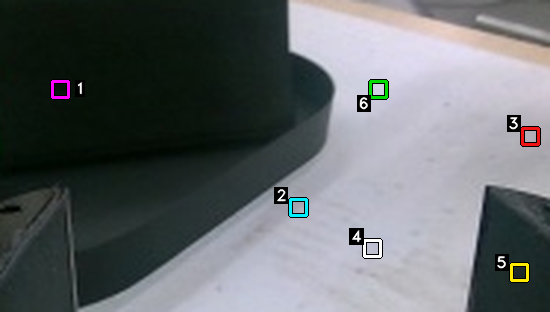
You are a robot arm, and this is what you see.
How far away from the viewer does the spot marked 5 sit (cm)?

9.5

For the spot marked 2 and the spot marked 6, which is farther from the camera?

spot marked 6

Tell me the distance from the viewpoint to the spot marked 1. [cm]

33.6

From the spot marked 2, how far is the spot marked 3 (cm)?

19.0

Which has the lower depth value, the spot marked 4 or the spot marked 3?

spot marked 4

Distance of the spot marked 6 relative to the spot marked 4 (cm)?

20.2

